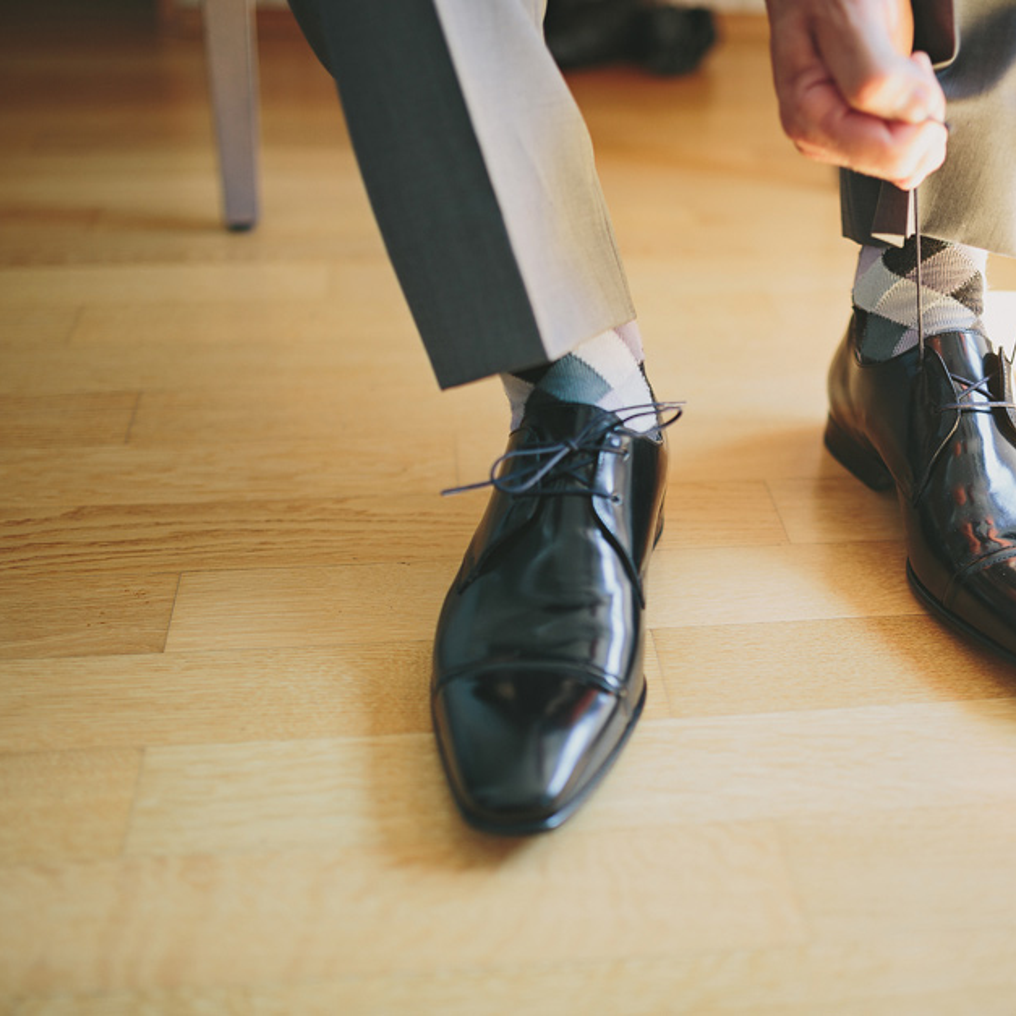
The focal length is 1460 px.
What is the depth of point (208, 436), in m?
0.951
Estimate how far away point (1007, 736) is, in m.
0.730
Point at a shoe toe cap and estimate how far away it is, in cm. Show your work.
Pixel: (524, 744)
Edges: (443, 762), (629, 720)
Span in the image = √((629 - 443)² + (762 - 720)²) = 191 px
Real span ≈ 8.8 cm
Distance from the camera = focal length × real span / span in the image = 1460 × 8.8 / 191 = 67.3 cm
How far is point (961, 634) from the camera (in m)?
0.782
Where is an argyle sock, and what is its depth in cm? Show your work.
Pixel: (590, 376)
Edges: (506, 389), (642, 370)
Span in the image = √((642 - 506)² + (389 - 370)²) = 137 px
Real span ≈ 7.5 cm
Distance from the camera = focal length × real span / span in the image = 1460 × 7.5 / 137 = 79.9 cm
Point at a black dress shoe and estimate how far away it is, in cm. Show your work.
Pixel: (548, 619)
Edges: (503, 830), (593, 409)
Span in the image = √((593 - 503)² + (830 - 409)²) = 431 px
Real span ≈ 21.1 cm
Distance from the camera = focal length × real span / span in the image = 1460 × 21.1 / 431 = 71.5 cm
